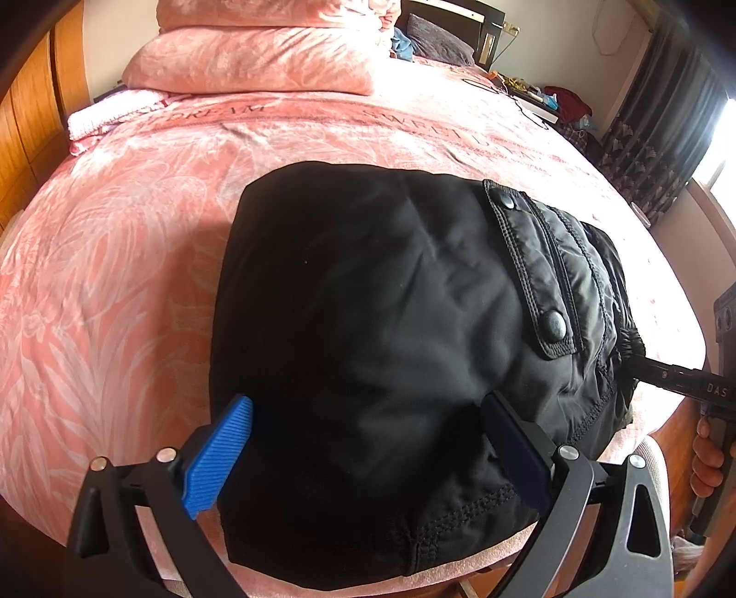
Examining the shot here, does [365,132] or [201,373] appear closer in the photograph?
[201,373]

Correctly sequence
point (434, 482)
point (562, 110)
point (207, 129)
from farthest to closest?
1. point (562, 110)
2. point (207, 129)
3. point (434, 482)

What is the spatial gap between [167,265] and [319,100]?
43.9 cm

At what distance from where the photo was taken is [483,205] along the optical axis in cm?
15.4

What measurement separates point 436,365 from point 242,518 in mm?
109

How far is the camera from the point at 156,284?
18.6 cm

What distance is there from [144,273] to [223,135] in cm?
26.6

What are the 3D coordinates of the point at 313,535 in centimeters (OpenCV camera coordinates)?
(-2.0, 8.6, 8.2)

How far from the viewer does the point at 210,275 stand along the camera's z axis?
200 millimetres

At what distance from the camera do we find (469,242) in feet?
0.459

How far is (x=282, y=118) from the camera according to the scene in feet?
1.183

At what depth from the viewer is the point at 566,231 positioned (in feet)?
0.551

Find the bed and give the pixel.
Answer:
(115,258)

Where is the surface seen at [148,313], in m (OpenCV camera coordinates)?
(-0.171, 0.001, 0.173)

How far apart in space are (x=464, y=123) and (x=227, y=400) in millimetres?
653

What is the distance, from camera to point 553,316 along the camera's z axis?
5.09 inches

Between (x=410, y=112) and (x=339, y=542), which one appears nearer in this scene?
(x=339, y=542)

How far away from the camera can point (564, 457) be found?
0.198ft
